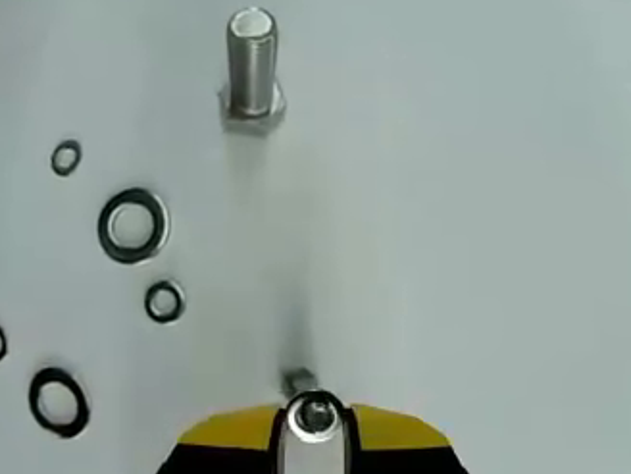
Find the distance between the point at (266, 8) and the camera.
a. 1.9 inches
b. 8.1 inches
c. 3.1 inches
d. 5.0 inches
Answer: b.
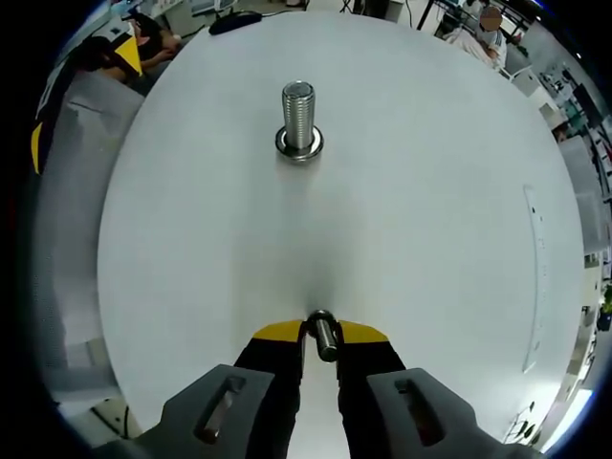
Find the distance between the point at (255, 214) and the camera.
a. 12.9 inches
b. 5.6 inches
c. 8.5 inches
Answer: b.
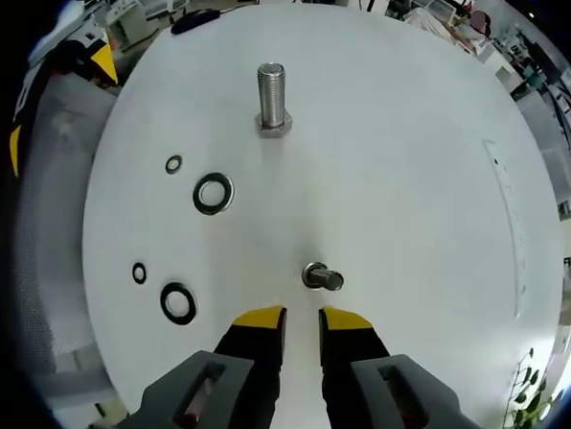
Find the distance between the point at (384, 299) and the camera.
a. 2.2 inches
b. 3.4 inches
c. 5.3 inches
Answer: c.
